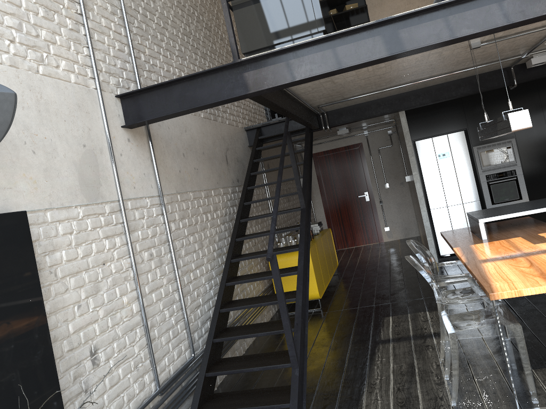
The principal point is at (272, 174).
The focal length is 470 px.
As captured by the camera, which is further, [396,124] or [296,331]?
[396,124]

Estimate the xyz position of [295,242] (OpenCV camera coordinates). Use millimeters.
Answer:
(285, 885, 6070)

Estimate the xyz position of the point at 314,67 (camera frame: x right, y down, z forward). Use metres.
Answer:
(0.28, -0.72, 3.18)

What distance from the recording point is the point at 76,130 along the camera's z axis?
295 centimetres

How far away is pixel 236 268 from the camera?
4506 mm

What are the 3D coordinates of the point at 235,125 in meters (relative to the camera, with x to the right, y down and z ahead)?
(-0.50, -0.64, 6.22)

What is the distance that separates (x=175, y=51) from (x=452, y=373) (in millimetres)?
3734

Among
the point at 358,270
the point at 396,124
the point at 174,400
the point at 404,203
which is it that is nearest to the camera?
the point at 174,400

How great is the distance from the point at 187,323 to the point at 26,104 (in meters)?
2.06

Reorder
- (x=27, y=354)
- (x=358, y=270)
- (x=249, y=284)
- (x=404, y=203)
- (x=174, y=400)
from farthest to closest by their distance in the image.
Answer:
(x=404, y=203)
(x=358, y=270)
(x=249, y=284)
(x=174, y=400)
(x=27, y=354)

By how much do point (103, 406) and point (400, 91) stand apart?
4.86 metres

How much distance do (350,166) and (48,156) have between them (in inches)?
327

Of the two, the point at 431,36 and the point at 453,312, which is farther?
the point at 453,312

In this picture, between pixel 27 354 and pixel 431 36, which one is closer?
pixel 27 354

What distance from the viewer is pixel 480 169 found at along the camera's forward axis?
6.99m

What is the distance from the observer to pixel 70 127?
9.49 feet

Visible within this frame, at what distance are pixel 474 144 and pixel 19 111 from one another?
626 centimetres

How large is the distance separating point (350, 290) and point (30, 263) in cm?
500

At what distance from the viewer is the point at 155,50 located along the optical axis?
4.34 m

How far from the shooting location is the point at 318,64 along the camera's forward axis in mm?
3177

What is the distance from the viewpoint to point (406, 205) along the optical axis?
10114mm

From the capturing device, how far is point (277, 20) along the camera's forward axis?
327cm

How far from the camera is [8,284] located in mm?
2096
